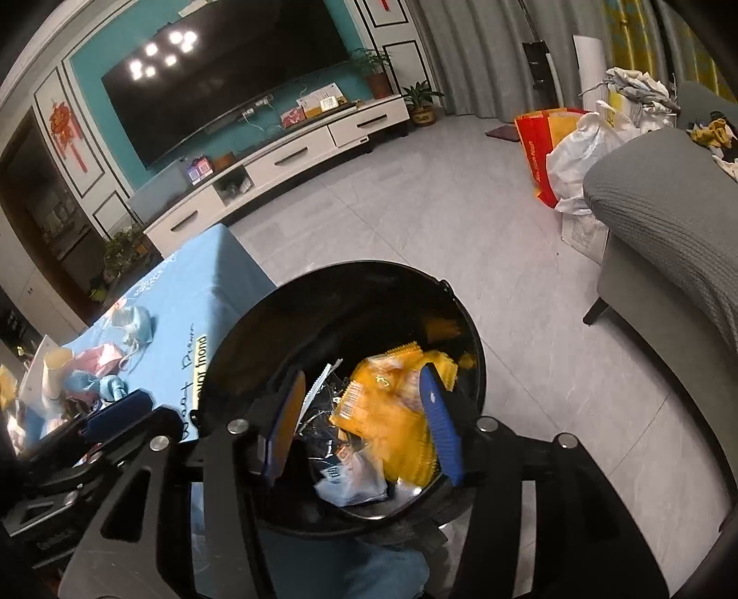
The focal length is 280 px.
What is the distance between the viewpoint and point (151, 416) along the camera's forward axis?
0.089 meters

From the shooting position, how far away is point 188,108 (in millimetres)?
1327

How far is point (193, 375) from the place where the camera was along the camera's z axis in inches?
9.25

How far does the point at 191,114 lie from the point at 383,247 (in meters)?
1.693

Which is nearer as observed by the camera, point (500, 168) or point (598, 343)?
point (598, 343)

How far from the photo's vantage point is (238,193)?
5.514 feet

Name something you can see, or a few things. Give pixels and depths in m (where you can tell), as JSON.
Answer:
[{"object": "grey sofa", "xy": [668, 221]}, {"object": "black round bin", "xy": [350, 284], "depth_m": 0.265}, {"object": "yellow snack bag", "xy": [392, 414]}, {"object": "white TV cabinet", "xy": [295, 161], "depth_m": 1.670}, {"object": "clear plastic bag", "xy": [350, 484]}]

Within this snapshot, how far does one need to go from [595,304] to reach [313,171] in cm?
180.7

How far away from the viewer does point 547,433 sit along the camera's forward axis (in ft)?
1.392

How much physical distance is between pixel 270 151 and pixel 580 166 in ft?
5.513

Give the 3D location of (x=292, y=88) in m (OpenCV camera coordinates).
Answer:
(-0.525, -1.517, 1.578)

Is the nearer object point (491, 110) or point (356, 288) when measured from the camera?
point (356, 288)

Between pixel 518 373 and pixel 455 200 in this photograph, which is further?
pixel 455 200

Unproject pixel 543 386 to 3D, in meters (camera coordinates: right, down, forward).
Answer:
(0.373, 0.183, 0.491)

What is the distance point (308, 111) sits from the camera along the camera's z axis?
1696 millimetres

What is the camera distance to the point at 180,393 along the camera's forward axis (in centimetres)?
22.4

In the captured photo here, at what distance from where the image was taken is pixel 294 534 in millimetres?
109

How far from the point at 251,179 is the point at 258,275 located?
1.404 meters
